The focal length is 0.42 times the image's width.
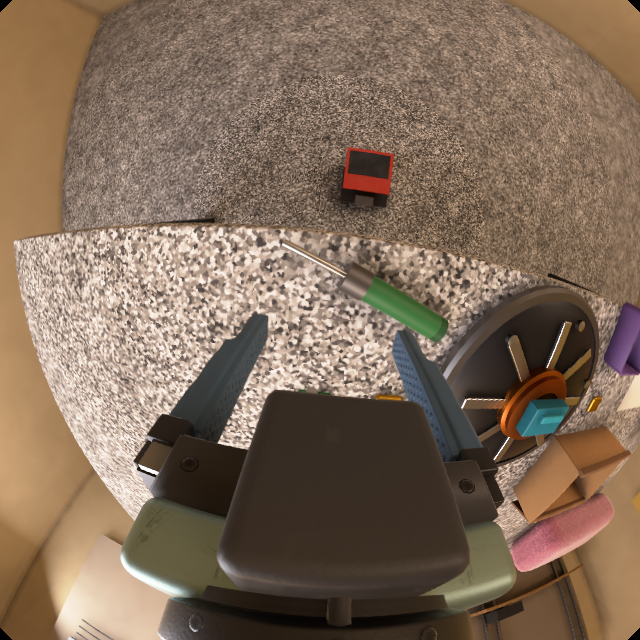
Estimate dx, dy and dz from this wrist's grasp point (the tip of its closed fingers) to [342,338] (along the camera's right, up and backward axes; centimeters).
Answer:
(1.4, -0.9, -8.6)

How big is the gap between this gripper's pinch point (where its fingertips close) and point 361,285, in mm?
59

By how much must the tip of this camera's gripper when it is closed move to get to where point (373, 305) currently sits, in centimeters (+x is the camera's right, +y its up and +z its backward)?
(3.7, 2.1, -5.1)

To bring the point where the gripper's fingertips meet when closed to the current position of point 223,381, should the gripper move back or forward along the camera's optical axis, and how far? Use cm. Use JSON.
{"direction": "back", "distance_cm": 6.9}

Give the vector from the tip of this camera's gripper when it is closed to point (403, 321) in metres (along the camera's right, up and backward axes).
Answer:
(0.064, 0.008, -0.053)

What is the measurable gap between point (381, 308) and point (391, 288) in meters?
0.019

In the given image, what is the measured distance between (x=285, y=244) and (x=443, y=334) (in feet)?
0.513

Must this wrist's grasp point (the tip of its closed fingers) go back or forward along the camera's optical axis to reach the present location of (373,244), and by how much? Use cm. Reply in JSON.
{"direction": "forward", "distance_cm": 5.1}

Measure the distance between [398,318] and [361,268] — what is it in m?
0.053

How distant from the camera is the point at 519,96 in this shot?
24.17 inches

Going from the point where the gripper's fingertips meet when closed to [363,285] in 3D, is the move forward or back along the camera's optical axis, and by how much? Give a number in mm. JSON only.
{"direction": "forward", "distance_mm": 39}

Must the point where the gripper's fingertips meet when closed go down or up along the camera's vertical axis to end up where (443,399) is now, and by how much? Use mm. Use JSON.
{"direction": "down", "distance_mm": 24}

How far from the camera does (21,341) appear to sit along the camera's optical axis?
2.482ft

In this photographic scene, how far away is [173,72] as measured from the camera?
0.672 m

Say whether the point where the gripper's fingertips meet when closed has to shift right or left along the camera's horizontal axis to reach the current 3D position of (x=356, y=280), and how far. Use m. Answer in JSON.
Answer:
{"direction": "right", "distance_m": 0.021}

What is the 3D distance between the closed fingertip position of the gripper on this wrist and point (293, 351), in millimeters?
104

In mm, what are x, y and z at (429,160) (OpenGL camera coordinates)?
(397, 579, -796)

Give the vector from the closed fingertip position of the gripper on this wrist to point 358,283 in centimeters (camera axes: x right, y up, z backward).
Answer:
(2.3, 3.8, -3.9)

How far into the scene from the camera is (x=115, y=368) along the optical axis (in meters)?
0.299

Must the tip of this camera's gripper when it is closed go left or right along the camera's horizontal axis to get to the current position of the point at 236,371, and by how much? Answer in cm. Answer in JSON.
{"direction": "left", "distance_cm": 4.3}
